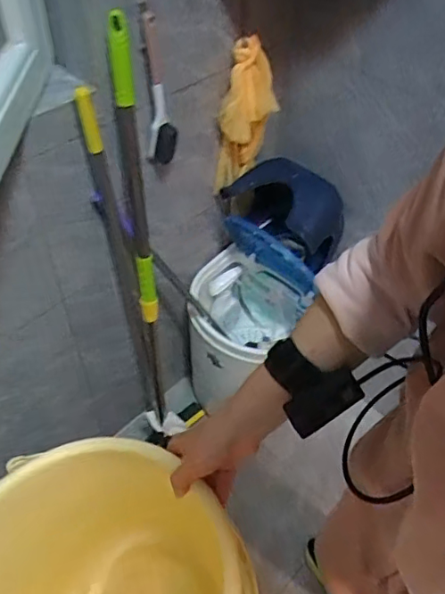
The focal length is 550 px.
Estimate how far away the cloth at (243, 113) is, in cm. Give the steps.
Edge pixels: (253, 33), (218, 193)
Real size ≈ 35.7 cm
Size in pixels = sqrt((253 - 218)^2 + (193 - 33)^2) = 164 px
Distance = focal length * real size / size in pixels = 550 * 35.7 / 164 = 119.7 cm
